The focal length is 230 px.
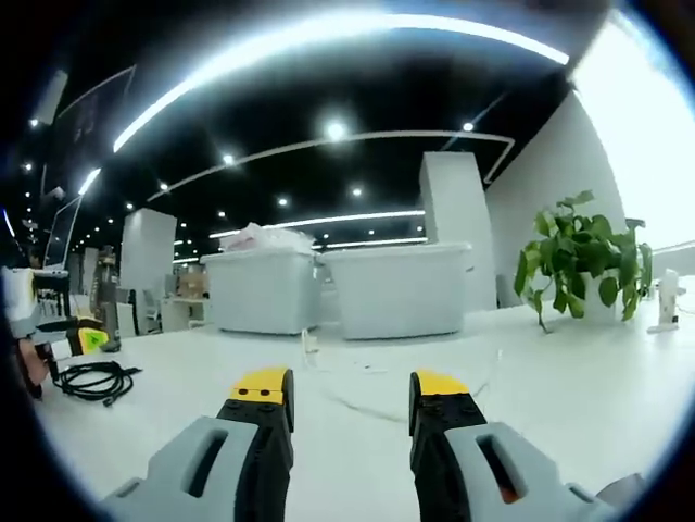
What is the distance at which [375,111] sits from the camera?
92.22 inches

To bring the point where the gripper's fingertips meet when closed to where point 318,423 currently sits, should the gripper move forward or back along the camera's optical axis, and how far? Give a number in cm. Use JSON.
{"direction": "forward", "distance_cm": 7.2}

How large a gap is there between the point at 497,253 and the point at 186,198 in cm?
644.3

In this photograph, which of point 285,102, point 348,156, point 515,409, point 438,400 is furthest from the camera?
point 348,156

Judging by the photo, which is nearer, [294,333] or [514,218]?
[294,333]

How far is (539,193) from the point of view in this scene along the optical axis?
2299mm

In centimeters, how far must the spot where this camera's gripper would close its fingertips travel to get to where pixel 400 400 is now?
17.3

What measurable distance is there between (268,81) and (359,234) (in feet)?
12.25

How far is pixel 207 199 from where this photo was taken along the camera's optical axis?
4042 mm

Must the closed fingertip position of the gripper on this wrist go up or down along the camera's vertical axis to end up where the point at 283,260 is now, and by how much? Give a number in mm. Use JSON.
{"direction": "up", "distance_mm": 59}

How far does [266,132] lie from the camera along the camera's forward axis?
2.57m

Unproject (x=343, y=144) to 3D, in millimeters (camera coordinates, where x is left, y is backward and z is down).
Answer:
(199, -3005, -1693)

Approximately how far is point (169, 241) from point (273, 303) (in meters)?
5.31

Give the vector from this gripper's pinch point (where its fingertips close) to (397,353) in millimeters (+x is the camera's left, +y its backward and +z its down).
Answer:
(-75, -328, 141)

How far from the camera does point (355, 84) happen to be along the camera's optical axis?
1921mm

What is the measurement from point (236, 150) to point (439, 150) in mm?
3085

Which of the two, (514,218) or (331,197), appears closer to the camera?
(514,218)

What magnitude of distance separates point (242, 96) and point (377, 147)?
79.55 inches

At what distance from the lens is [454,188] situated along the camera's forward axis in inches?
105.99

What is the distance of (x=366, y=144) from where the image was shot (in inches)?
118.52

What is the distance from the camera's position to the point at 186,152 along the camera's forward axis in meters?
2.54

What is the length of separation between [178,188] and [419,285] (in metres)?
4.96

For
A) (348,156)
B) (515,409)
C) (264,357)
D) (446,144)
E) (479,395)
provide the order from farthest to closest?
1. (348,156)
2. (446,144)
3. (264,357)
4. (479,395)
5. (515,409)

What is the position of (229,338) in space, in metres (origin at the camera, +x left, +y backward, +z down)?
(0.394, -0.600, 0.238)

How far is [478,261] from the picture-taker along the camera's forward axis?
99.86 inches

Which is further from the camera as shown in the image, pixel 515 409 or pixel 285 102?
pixel 285 102

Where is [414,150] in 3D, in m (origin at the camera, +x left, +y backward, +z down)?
(-0.861, -3.126, -1.683)
